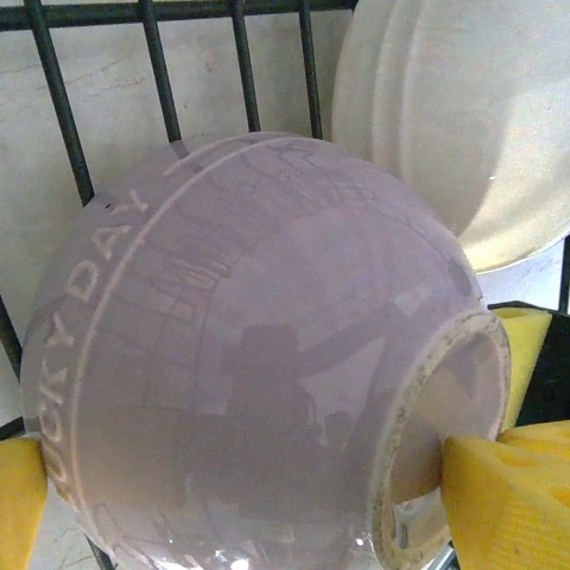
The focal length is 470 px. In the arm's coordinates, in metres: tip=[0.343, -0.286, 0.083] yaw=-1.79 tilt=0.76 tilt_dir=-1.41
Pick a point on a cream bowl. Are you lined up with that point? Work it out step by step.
Cream bowl: pixel (469, 120)
Where the gripper would land if lowered straight down: (240, 463)
Offset right in the picture ≈ 0.071 m
Offset up in the picture ≈ 0.071 m
Picture right, in the arm's axes = (cos(yaw), sin(yaw)) = (cos(-1.79), sin(-1.79)) = (-0.217, -0.976)
Picture up, in the arm's axes = (-sin(yaw), cos(yaw)) = (0.976, -0.217)
Move = offset right * picture right + offset up * picture up = 0.071 * (-0.217, -0.976) + 0.071 * (0.976, -0.217) = (0.054, -0.085) m
New position = tip + move = (0.343, -0.286) + (0.054, -0.085) = (0.397, -0.371) m
Distance to move = sqrt(0.054^2 + (-0.085)^2) = 0.101 m
Lined up (within 0.02 m)? 0.101 >= 0.02, so no
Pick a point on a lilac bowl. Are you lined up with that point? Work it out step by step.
Lilac bowl: pixel (245, 355)
Where the gripper would land if lowered straight down: (240, 463)
Offset right in the picture ≈ -0.009 m
Offset up in the picture ≈ 0.028 m
Picture right, in the arm's axes = (cos(yaw), sin(yaw)) = (cos(-1.79), sin(-1.79)) = (-0.217, -0.976)
Picture up, in the arm's axes = (-sin(yaw), cos(yaw)) = (0.976, -0.217)
Move = offset right * picture right + offset up * picture up = -0.009 * (-0.217, -0.976) + 0.028 * (0.976, -0.217) = (0.029, 0.003) m
New position = tip + move = (0.343, -0.286) + (0.029, 0.003) = (0.372, -0.283) m
Distance to move = sqrt(0.029^2 + 0.003^2) = 0.029 m
Lined up (within 0.02 m)? 0.029 >= 0.02, so no
